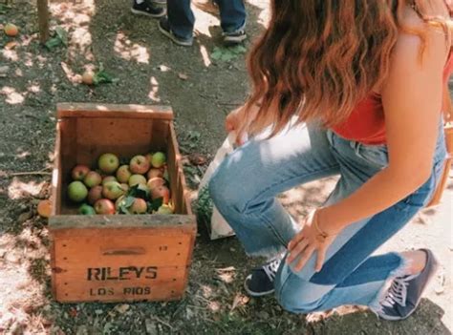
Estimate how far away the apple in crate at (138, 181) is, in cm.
274.0
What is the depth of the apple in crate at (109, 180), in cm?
274.0
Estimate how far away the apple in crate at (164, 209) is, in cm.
255.0
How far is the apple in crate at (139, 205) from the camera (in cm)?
256.1
